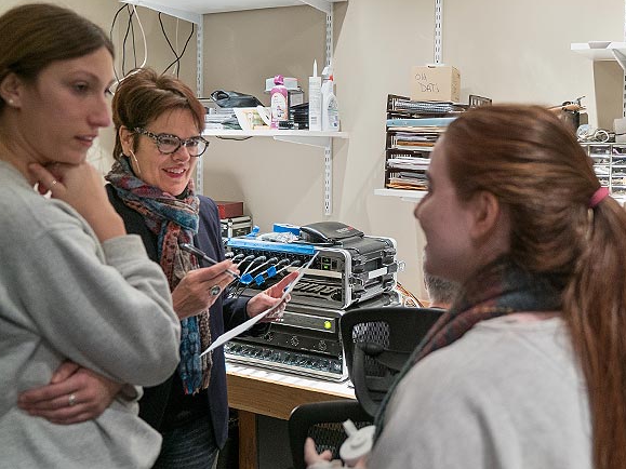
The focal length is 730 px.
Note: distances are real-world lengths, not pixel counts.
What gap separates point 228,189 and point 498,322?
2.62m

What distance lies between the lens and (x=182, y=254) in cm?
179

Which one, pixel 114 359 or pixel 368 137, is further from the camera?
pixel 368 137

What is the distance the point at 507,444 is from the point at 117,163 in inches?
52.6

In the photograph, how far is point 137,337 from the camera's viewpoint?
1025mm

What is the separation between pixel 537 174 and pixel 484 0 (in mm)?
2083

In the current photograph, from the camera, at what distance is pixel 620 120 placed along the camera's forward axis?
252 centimetres

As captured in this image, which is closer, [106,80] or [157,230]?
[106,80]

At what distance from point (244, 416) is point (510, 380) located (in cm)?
193

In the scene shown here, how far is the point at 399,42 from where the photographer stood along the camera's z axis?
2.97 metres

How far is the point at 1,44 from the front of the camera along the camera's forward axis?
3.51 ft

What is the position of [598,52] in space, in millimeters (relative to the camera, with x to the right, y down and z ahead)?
(949, -605, 2418)

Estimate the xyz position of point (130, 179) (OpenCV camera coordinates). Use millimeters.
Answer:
(-447, -134, 1794)

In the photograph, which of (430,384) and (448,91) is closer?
(430,384)

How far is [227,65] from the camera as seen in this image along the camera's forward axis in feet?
11.1

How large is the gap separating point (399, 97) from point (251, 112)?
0.63m

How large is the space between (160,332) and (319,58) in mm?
2285

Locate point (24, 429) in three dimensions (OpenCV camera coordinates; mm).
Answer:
(-402, 272, 1025)

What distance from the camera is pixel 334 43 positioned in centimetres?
310

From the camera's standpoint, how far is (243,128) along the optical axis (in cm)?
298

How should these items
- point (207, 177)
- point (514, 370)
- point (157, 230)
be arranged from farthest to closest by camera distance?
point (207, 177) → point (157, 230) → point (514, 370)

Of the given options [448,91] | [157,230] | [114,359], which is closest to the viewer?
[114,359]

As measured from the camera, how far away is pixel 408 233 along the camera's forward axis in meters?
3.01
